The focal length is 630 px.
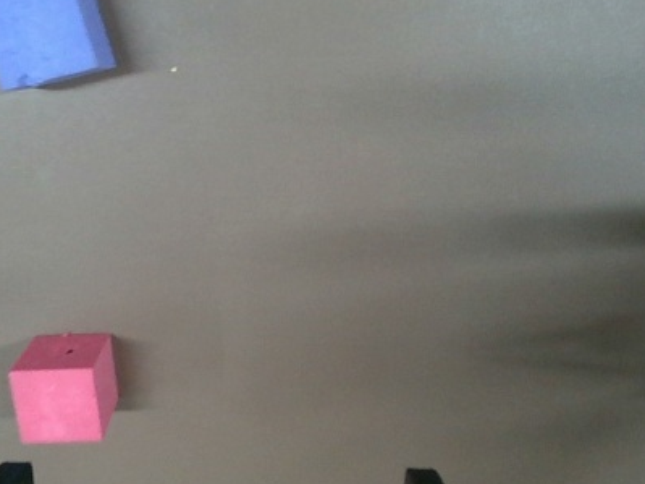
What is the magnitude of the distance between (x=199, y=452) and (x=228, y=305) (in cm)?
13.6

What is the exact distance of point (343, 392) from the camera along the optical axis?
513mm

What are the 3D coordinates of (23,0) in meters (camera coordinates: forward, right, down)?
(0.354, -0.175, -0.141)

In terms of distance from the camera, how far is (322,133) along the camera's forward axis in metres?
0.45

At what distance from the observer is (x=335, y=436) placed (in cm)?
52.3

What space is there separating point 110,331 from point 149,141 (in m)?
0.15

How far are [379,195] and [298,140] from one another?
2.86 inches

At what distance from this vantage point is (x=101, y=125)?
0.43 m

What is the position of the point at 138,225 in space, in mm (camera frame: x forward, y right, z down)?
(456, -137, -12)

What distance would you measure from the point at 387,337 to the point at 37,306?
27.5 cm

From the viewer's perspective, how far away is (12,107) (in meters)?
0.42

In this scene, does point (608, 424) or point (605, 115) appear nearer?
point (605, 115)

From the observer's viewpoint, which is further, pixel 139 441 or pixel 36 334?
pixel 139 441

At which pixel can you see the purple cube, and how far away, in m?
(39, 25), 0.359 m

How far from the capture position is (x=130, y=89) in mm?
430

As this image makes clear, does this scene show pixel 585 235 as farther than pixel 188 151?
Yes

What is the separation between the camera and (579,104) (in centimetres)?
47.1

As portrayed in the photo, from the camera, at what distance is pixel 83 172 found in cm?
44.1

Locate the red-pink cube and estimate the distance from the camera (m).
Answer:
[67,389], 0.423 m
